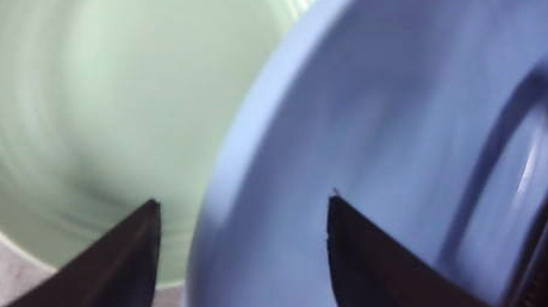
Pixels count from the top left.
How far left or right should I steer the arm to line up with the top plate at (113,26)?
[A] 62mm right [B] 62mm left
[B]
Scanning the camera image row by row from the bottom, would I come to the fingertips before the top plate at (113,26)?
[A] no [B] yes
[B]
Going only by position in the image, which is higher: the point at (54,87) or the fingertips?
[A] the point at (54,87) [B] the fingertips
[A]
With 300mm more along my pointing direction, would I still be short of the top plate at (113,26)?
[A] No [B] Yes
[A]
